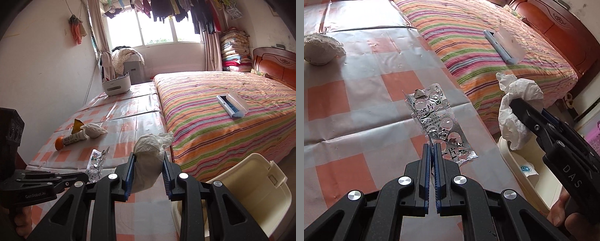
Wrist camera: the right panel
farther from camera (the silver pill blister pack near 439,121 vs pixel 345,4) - pixel 345,4
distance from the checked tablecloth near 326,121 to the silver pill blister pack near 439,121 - 5.2 in
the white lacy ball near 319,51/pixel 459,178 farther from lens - the white lacy ball near 319,51
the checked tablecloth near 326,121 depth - 5.6 in
